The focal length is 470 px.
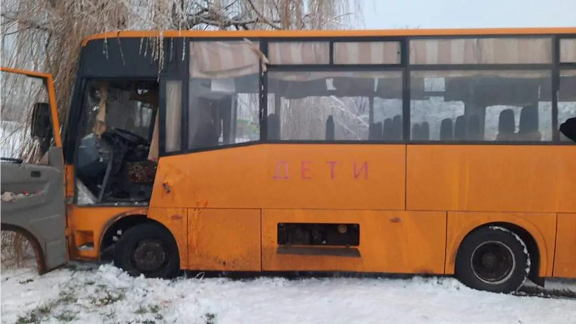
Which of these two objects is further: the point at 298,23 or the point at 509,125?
the point at 298,23

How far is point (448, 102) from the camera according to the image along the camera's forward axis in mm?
5449

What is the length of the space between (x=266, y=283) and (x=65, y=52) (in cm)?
425

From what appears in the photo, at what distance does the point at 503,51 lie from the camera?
17.6 ft

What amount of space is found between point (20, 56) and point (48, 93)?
1935mm

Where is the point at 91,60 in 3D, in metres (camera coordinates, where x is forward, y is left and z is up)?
(5.69, 2.38, 1.23)

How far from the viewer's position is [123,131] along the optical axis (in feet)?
20.5

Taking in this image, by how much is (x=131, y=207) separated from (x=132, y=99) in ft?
4.95

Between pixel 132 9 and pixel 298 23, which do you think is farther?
pixel 298 23

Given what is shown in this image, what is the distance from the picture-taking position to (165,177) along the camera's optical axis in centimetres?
559

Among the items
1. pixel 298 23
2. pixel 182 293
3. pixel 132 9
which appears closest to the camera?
pixel 182 293

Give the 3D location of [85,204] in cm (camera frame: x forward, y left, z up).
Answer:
(574, 247, -52)

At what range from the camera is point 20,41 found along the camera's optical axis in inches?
273

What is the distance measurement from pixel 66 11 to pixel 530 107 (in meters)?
6.13

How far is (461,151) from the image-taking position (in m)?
5.39

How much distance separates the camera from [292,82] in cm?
555

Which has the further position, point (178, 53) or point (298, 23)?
point (298, 23)

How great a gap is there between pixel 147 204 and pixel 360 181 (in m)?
2.58

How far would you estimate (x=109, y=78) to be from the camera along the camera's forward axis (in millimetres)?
5684

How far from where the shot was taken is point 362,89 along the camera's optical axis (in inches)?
217

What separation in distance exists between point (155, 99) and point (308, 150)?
2.20 meters

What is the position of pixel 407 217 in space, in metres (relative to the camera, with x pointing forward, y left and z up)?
(5.47, -1.39, -0.65)

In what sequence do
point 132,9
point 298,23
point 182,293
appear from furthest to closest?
point 298,23 → point 132,9 → point 182,293
